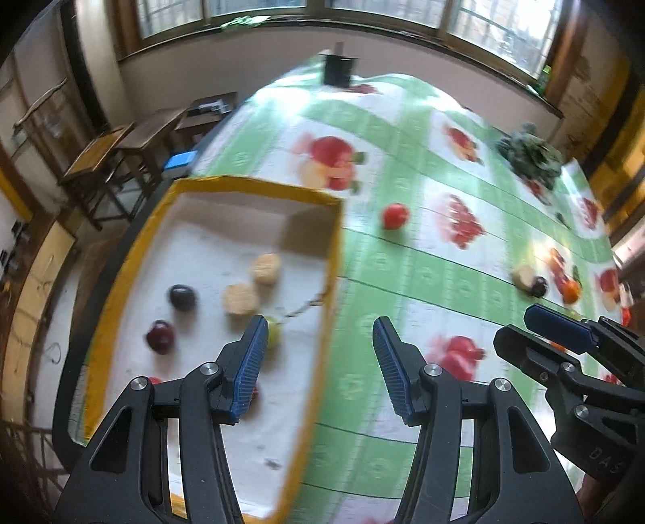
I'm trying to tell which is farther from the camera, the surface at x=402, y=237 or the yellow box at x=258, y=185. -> surface at x=402, y=237
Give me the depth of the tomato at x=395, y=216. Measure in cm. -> 25.3
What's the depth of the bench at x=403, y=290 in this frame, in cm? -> 23.6
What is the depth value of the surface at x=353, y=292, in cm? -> 23.4
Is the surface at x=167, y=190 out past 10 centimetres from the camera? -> Yes.
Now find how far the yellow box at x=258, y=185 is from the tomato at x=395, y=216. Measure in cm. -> 14.4
